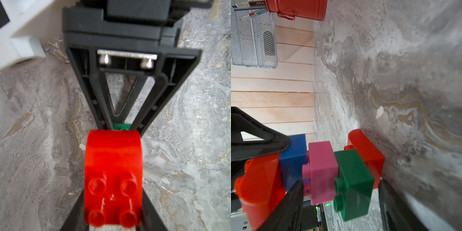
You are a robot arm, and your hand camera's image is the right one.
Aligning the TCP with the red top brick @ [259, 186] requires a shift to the left.
